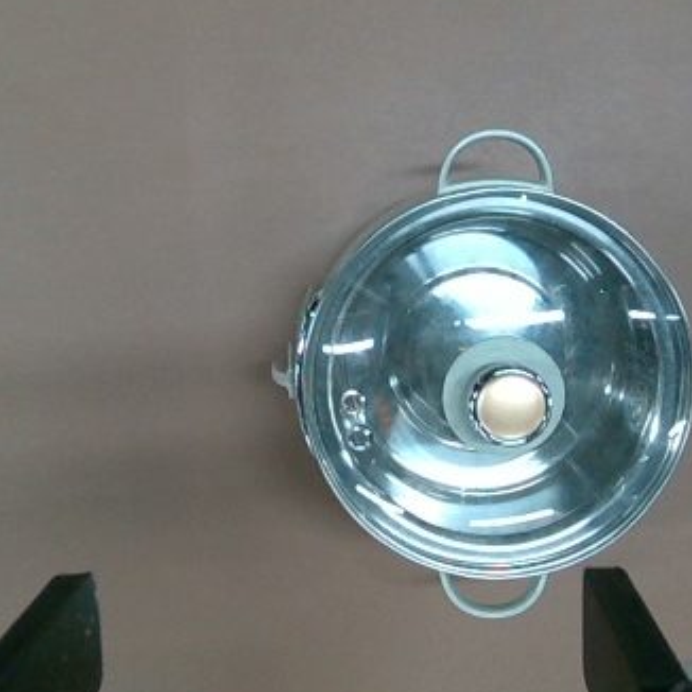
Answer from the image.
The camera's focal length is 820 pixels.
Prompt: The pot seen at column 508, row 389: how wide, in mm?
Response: 242

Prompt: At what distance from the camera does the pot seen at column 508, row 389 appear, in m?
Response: 0.452

